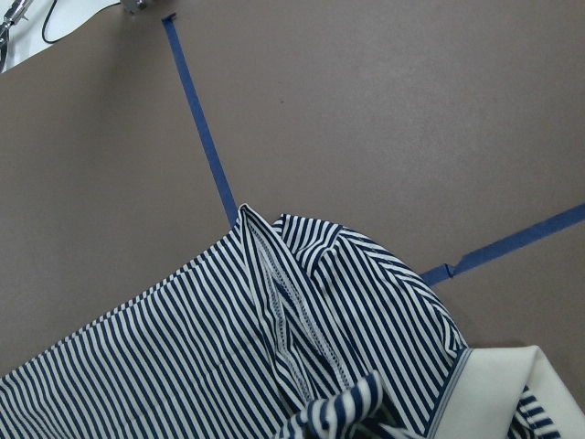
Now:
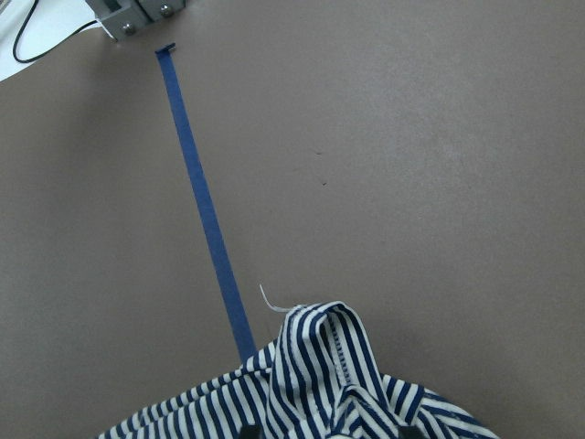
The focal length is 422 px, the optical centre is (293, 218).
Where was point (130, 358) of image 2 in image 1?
[151, 223]
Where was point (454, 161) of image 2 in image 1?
[370, 79]
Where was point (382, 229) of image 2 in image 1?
[321, 126]
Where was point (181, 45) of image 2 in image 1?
[181, 14]
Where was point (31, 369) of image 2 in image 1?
[82, 238]
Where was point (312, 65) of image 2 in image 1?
[275, 22]
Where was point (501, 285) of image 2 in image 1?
[395, 153]
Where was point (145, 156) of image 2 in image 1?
[157, 93]
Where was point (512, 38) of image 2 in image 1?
out of view
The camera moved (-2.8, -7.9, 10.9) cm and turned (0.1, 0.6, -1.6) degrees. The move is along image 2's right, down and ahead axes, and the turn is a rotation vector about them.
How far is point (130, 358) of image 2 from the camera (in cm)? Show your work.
In image 1: (151, 223)
Lens distortion: small
Without the rotation = (151, 223) rotated by (-0.1, -0.6, 1.6) degrees = (146, 220)
Parallax in y = 220 - 358 = -138 px
Pixels from centre = 220 - 218 = 2 px
Depth = (focal length * move down - pixels from centre * move ahead) / parallax = (422 * (-7.9) - 2 * 10.9) / (-138) = (-3333.8 - 21.8) / (-138) = -3355.6 / (-138) = 24.3 cm
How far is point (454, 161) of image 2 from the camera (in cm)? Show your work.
In image 1: (370, 79)
Lens distortion: small
Without the rotation = (370, 79) rotated by (-0.1, -0.6, 1.6) degrees = (369, 82)
Parallax in x = 369 - 454 = -85 px
Pixels from centre = 369 - 293 = 76 px
Depth = (focal length * move right - pixels from centre * move ahead) / parallax = (422 * (-2.8) - 76 * 10.9) / (-85) = (-1181.6 - 828.4) / (-85) = -2010 / (-85) = 23.6 cm
